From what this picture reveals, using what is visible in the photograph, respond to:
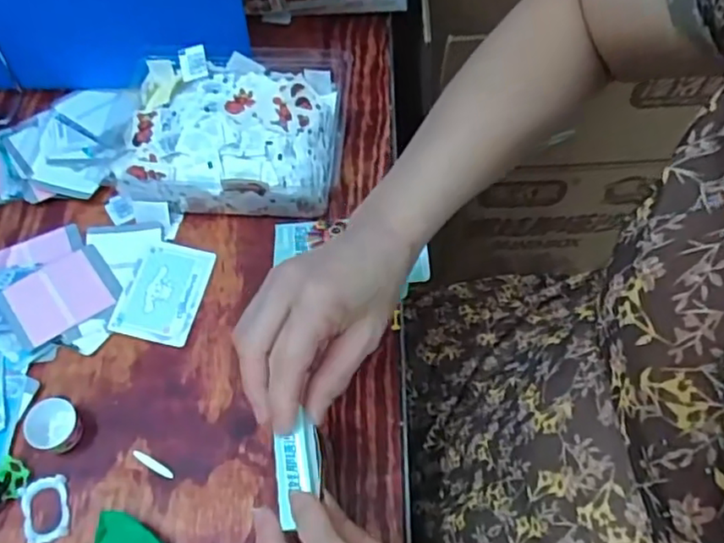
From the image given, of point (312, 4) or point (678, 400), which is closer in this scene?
point (678, 400)

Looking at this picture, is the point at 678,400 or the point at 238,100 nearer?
the point at 678,400

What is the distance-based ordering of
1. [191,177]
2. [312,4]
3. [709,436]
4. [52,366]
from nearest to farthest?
[709,436] → [52,366] → [191,177] → [312,4]

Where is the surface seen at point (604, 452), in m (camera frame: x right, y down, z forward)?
(0.128, 0.096, 0.345)

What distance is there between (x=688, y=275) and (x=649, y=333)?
1.02 inches

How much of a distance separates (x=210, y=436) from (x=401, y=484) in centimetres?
14.2

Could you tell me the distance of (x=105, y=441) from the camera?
44.9cm

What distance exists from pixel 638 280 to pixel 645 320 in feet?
0.056

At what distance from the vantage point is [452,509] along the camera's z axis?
45.3 centimetres

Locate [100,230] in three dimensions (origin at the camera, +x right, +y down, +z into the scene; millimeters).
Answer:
(-234, -37, 545)

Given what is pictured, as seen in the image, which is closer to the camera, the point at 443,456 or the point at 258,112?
the point at 443,456

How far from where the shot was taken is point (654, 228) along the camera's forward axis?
25.7 cm

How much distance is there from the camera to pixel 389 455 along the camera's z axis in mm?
450

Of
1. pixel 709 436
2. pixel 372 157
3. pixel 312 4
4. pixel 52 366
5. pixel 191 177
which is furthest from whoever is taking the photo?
pixel 312 4

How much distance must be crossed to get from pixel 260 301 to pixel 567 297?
0.973 feet

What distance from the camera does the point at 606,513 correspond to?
335mm

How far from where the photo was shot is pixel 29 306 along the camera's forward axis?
494 mm

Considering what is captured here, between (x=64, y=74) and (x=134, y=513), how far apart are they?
18.24 inches

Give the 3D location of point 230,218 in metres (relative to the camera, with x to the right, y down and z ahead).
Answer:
(-0.118, -0.047, 0.556)

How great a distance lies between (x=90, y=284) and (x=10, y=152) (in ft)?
0.621

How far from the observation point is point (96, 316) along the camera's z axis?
49.8 centimetres

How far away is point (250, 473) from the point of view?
1.438 ft

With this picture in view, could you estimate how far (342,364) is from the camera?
1.187 feet
